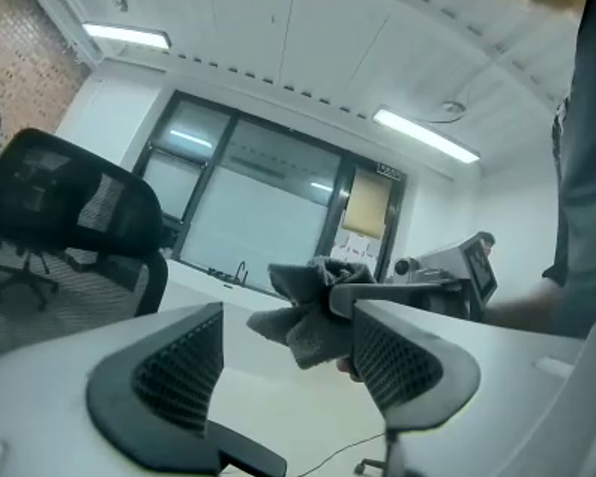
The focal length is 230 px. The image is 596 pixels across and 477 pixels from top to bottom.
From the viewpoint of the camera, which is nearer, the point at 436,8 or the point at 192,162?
the point at 436,8

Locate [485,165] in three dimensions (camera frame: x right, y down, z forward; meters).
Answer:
(2.665, -0.908, 2.573)

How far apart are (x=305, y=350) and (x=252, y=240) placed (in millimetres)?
2708

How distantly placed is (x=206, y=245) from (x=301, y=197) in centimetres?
135.2

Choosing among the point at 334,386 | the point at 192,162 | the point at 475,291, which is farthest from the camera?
the point at 192,162

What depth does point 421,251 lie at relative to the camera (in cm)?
273.6

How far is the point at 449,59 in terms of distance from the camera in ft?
4.338

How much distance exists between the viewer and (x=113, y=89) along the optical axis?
2.096 metres

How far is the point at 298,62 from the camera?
193.7 centimetres

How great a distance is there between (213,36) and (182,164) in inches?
64.79

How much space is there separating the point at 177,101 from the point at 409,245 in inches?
148.00

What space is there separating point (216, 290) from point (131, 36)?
267.7cm

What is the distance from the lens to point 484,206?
8.130 feet

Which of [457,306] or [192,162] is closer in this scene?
[457,306]

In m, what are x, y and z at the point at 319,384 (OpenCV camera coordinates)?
(0.206, 1.419, 2.072)

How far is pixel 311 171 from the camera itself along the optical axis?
2970 mm

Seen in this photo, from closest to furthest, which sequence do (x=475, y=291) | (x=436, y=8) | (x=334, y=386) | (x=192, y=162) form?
(x=475, y=291) → (x=436, y=8) → (x=334, y=386) → (x=192, y=162)

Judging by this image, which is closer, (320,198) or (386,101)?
(386,101)

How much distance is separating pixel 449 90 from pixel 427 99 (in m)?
0.270

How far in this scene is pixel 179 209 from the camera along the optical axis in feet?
8.757

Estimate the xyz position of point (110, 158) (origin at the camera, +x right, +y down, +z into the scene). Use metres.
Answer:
(-2.286, -0.884, 2.134)

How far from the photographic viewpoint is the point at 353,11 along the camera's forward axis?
1.186 meters

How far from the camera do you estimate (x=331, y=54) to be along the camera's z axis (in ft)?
5.642
